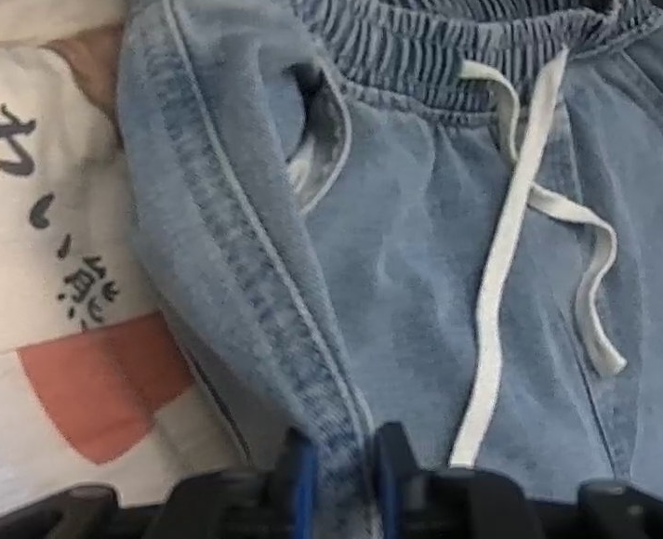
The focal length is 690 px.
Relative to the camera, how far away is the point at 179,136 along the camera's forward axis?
0.157 metres

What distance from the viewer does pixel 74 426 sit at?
16.6 cm

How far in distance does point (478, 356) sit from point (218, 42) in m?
0.152

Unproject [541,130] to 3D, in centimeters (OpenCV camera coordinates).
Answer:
(9.2, -6.1, 29.0)

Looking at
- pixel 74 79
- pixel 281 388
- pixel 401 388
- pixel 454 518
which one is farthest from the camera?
pixel 401 388

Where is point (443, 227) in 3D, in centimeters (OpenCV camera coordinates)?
(4.4, -1.7, 26.9)

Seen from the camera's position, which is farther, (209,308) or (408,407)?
(408,407)

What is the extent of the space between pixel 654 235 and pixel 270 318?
28.7cm

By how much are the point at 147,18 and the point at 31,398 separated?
10.2 centimetres

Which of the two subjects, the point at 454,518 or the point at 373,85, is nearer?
the point at 454,518

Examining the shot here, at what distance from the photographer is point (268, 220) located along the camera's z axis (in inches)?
5.92

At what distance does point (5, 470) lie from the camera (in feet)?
0.492

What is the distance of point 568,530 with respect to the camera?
0.091 metres

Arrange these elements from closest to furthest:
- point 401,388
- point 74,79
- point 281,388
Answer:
point 281,388 → point 74,79 → point 401,388

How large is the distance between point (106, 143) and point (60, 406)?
7.6 centimetres

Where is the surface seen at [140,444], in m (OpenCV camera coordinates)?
(-0.051, 0.047, 0.178)

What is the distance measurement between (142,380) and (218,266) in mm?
54

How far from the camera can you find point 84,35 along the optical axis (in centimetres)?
19.8

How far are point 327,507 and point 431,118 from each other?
177 mm

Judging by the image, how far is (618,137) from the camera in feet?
1.159

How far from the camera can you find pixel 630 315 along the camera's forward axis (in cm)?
32.9

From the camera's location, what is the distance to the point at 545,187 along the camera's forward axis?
0.996 feet

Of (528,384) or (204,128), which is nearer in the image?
(204,128)
